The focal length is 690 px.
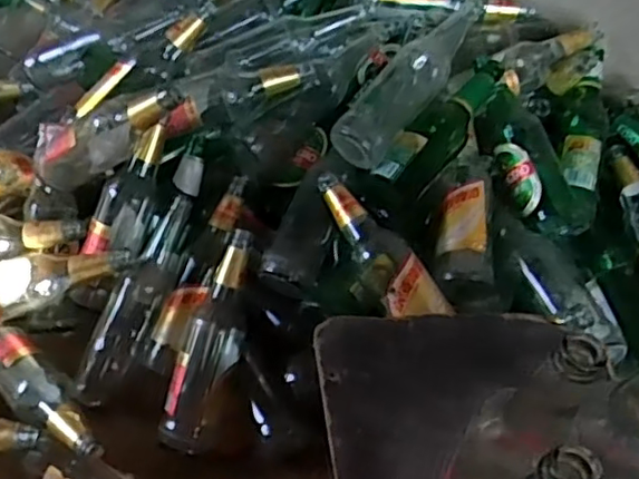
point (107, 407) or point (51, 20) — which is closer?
point (107, 407)

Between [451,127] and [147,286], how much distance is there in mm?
433

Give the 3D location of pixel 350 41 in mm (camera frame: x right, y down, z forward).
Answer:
(45, -287, 1004)

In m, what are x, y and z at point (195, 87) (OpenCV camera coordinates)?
(-0.166, -0.204, 0.922)

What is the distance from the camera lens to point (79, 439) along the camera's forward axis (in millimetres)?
722

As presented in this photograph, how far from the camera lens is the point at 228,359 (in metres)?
0.83

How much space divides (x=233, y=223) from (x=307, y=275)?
0.392 ft

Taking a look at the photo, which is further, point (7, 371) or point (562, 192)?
point (562, 192)

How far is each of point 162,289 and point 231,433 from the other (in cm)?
19.5

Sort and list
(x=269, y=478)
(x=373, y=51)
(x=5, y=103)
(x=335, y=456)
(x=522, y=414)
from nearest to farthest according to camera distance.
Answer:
(x=522, y=414) → (x=335, y=456) → (x=269, y=478) → (x=373, y=51) → (x=5, y=103)

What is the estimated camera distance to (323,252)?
33.77 inches

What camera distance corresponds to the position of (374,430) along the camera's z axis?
0.64 metres

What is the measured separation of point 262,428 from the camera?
81.9cm

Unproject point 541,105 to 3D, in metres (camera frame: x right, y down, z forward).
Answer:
(0.309, -0.188, 0.978)

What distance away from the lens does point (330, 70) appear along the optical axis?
3.240 ft

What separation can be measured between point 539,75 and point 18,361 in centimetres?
81.0

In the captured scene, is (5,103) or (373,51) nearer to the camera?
(373,51)

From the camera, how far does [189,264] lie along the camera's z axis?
88.2cm

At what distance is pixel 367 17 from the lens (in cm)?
101.5

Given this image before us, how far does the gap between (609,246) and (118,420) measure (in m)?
0.70

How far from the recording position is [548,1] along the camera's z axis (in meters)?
1.15

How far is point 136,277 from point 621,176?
2.260 ft

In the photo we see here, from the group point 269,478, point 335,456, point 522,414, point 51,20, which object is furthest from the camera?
point 51,20
